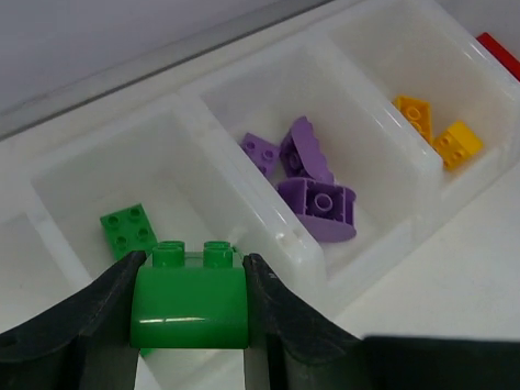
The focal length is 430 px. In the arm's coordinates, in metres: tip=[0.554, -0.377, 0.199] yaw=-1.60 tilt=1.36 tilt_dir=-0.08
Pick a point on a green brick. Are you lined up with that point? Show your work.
Green brick: pixel (189, 313)
Going straight down, the gripper lands at: (190, 263)
Gap right in the image ~ -0.004 m
Gap up in the image ~ -0.024 m
Image right, in the arm's axes = (cos(yaw), sin(yaw)) = (cos(-1.60), sin(-1.60)) = (-0.029, -1.000)
Image up, in the arm's axes = (-sin(yaw), cos(yaw)) = (1.000, -0.029)
Move = gap right * image right + gap up * image up = -0.004 * (-0.029, -1.000) + (-0.024) * (1.000, -0.029) = (-0.024, 0.005) m
New position = tip + move = (0.554, -0.377) + (-0.024, 0.005) = (0.530, -0.372) m
Length of the move = sqrt((-0.024)**2 + 0.005**2) = 0.025 m
Lined up (within 0.02 m)? 0.025 >= 0.02, so no
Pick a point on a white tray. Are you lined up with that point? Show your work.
White tray: pixel (355, 269)
Going straight down, the gripper lands at: (190, 263)
Gap right in the image ~ 0.130 m
Gap up in the image ~ 0.046 m
Image right, in the arm's axes = (cos(yaw), sin(yaw)) = (cos(-1.60), sin(-1.60)) = (-0.029, -1.000)
Image up, in the arm's axes = (-sin(yaw), cos(yaw)) = (1.000, -0.029)
Move = gap right * image right + gap up * image up = 0.130 * (-0.029, -1.000) + 0.046 * (1.000, -0.029) = (0.042, -0.131) m
New position = tip + move = (0.554, -0.377) + (0.042, -0.131) = (0.596, -0.508) m
Length of the move = sqrt(0.042**2 + (-0.131)**2) = 0.138 m
Lined up (within 0.02 m)? 0.138 >= 0.02, so no
